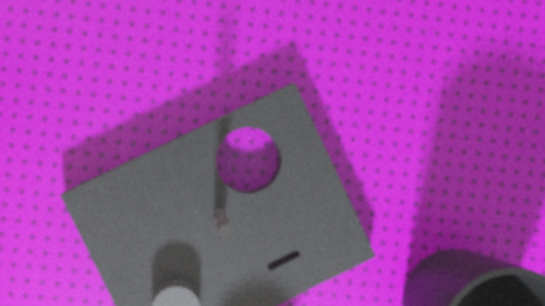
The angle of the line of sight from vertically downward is 9°.
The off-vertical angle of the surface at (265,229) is 90°.
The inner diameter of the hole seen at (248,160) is 3.7 cm.
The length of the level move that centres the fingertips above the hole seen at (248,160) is 2.3 cm.
